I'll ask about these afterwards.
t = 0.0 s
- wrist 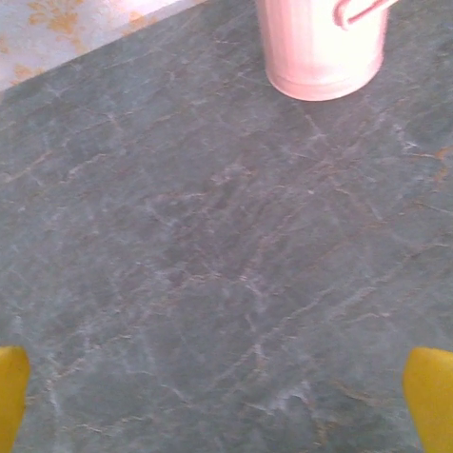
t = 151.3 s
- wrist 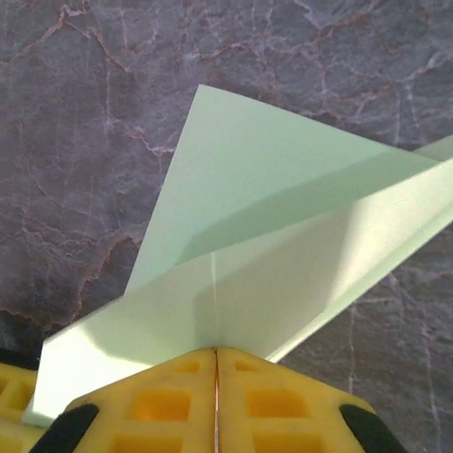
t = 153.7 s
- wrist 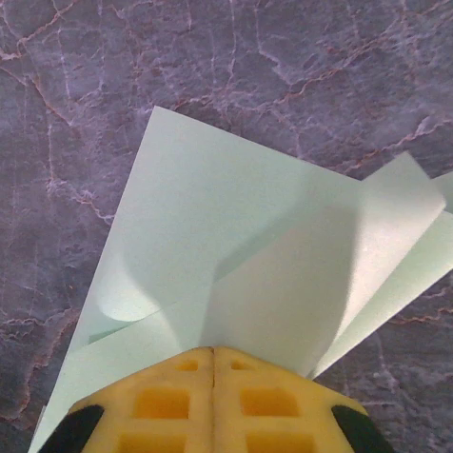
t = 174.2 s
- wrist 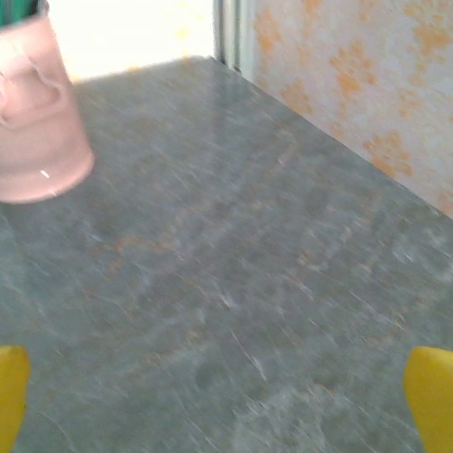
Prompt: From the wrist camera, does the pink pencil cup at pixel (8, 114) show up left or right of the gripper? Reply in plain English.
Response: Left, I think.

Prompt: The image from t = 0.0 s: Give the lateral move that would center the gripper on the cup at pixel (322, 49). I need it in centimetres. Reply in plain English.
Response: For the cup at pixel (322, 49): 7.1 centimetres right.

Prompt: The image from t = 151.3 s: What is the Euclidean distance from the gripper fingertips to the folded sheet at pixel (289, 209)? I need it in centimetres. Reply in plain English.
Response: That's about 4.6 centimetres.

